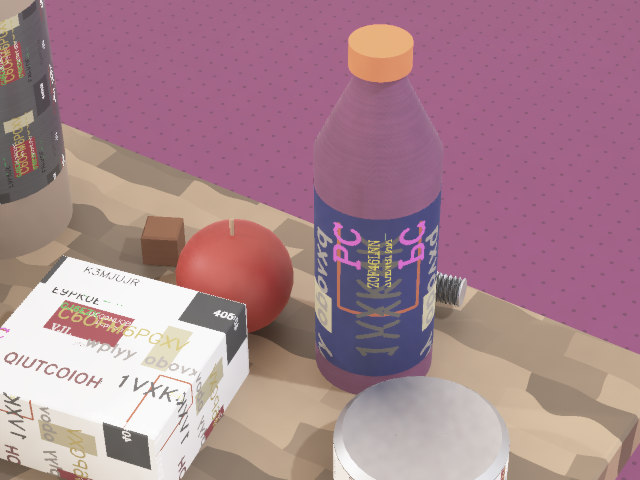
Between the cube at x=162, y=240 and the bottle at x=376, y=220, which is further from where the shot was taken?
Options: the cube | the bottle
the cube
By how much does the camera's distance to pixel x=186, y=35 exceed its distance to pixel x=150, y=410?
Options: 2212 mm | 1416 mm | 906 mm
2212 mm
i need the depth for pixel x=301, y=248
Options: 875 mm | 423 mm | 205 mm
875 mm
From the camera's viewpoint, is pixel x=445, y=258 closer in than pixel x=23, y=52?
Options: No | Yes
No
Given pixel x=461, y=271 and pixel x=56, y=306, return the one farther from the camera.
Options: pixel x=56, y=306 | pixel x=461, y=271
pixel x=461, y=271
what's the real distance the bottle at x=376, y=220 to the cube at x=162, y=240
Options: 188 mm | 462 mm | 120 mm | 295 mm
188 mm
